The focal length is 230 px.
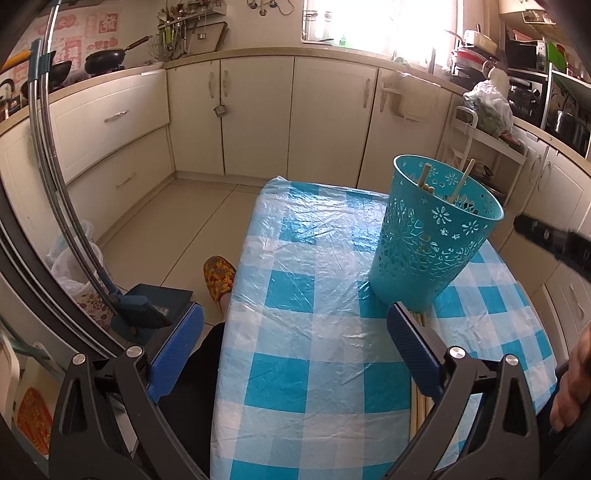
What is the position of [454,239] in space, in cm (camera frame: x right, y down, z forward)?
(13.8, -0.1, 15.9)

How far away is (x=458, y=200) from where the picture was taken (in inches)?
9.04

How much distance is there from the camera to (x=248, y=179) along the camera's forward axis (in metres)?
1.244

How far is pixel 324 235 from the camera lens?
1.144 ft

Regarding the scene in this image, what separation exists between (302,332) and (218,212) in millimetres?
978

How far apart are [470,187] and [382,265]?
0.152 meters

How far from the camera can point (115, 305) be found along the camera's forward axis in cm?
42.3

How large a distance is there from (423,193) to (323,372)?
18.6cm

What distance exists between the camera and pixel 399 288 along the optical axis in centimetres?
23.0

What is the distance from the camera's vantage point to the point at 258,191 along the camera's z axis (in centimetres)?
125.6

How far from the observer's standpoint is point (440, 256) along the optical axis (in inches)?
6.94

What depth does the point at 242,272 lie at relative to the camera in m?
0.281

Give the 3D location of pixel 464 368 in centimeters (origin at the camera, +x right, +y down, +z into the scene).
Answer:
(5.8, 4.4, 5.1)

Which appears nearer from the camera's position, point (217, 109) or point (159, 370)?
point (159, 370)

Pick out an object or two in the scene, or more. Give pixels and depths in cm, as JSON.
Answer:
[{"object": "tall blue plastic basket", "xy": [432, 243], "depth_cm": 17.4}]

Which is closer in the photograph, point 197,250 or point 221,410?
point 221,410

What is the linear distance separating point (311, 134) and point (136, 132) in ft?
2.871
